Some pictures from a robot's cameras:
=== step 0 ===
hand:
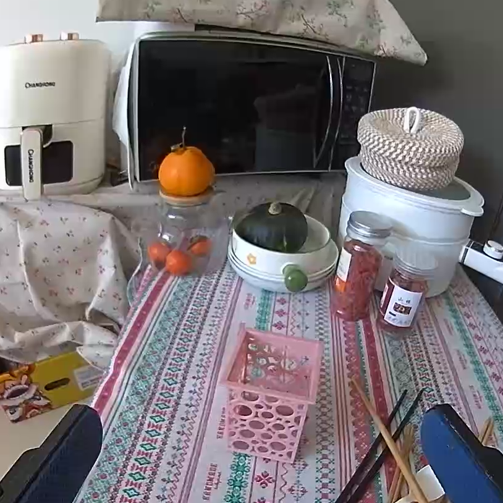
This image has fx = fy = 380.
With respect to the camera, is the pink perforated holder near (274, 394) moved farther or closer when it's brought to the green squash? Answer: Farther.
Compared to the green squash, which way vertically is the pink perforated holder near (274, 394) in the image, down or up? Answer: Down.
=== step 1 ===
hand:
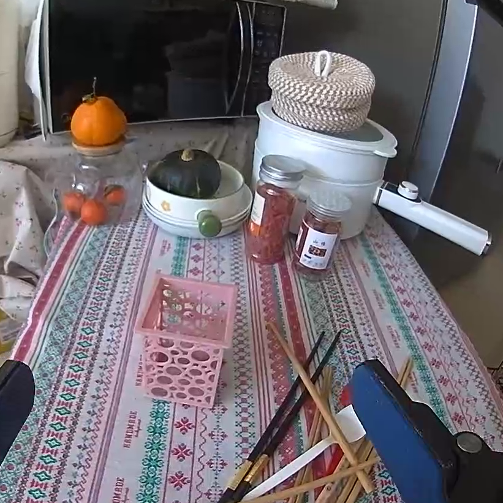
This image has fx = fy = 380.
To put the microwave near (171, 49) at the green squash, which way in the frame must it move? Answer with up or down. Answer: Down.
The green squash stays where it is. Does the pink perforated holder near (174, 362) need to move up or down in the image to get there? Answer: Up.
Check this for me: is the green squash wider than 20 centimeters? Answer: No.
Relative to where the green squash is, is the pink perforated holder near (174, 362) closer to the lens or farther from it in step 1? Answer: Closer.
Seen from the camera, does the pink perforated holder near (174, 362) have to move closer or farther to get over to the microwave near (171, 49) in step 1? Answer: Farther.
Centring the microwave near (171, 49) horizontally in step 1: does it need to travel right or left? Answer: Right.
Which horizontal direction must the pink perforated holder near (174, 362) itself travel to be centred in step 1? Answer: Right.
